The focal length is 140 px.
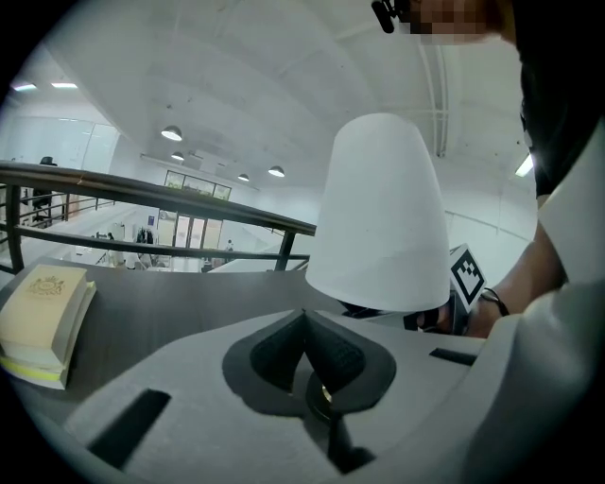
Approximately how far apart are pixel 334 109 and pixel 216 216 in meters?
3.682

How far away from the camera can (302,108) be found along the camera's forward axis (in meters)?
2.715

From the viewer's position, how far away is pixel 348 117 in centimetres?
267.4

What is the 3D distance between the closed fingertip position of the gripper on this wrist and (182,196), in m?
0.580

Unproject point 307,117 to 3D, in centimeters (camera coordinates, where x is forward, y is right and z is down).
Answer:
(300.7, 13.5, -315.3)

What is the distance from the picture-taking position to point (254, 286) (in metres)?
0.525

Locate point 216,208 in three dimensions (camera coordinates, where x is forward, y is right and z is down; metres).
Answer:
(0.516, -0.347, -0.128)

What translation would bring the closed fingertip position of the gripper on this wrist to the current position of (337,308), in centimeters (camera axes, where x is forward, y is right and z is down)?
(40.9, 13.1, 21.5)

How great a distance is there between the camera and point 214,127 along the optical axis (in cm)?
356.4

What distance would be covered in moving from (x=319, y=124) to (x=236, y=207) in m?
3.983

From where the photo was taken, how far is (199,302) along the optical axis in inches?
13.02

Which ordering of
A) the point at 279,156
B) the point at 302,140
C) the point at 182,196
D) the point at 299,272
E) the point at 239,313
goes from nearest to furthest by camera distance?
the point at 239,313 → the point at 182,196 → the point at 299,272 → the point at 302,140 → the point at 279,156

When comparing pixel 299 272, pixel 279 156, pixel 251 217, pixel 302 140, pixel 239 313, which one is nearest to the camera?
pixel 239 313

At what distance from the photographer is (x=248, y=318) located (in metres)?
0.345

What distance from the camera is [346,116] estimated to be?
8.746 feet

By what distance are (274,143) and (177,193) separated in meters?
5.107

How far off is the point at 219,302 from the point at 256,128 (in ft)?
16.630

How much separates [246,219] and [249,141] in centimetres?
534.1

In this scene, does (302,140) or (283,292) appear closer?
(283,292)

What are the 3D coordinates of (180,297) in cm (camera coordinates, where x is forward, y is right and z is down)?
(31.1, -34.2, 16.0)

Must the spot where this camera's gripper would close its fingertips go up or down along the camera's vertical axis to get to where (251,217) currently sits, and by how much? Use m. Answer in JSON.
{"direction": "up", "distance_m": 0.158}

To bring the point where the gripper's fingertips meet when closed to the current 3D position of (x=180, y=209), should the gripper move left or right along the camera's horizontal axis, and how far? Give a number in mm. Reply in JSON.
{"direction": "left", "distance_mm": 467}

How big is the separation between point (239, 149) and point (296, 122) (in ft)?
9.529

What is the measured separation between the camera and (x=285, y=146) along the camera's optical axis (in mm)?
4420

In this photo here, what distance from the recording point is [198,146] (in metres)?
4.385

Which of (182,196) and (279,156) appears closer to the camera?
(182,196)

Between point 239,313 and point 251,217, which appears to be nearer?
point 239,313
